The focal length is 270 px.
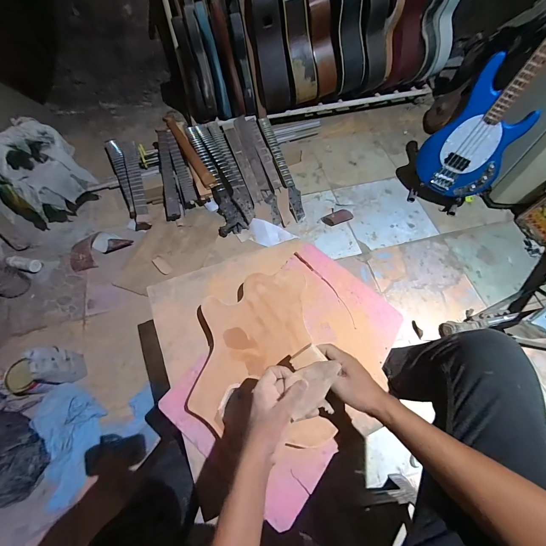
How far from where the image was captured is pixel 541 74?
40.43 inches

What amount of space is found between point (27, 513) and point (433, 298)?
1546 mm

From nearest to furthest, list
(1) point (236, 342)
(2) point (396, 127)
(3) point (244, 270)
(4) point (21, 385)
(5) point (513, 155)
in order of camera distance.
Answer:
(1) point (236, 342)
(3) point (244, 270)
(4) point (21, 385)
(5) point (513, 155)
(2) point (396, 127)

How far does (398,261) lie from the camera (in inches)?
47.62

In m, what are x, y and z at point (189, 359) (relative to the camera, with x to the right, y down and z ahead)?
(-0.193, 0.199, 0.625)

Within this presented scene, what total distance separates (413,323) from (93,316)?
4.205ft

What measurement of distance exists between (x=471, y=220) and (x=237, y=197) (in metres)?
1.140

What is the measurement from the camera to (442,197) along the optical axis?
1.286 m

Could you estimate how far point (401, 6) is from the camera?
130.6cm

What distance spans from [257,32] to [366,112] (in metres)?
0.814

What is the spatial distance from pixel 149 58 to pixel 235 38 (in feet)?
1.897

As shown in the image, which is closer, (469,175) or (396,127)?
(469,175)

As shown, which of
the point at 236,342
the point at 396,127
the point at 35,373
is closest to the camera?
the point at 236,342

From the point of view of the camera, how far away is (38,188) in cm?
104.5

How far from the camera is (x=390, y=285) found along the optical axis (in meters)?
1.146

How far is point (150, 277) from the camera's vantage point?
1149 mm

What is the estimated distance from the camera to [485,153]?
1.102 m

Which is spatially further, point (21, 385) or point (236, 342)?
point (21, 385)

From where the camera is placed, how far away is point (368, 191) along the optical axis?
138.0cm

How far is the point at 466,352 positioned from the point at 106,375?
109.0 centimetres

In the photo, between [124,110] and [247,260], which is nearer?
[247,260]

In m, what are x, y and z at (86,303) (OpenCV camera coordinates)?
(-0.767, 0.125, 1.116)

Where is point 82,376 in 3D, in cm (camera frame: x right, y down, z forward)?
(-67.4, 36.5, 95.9)
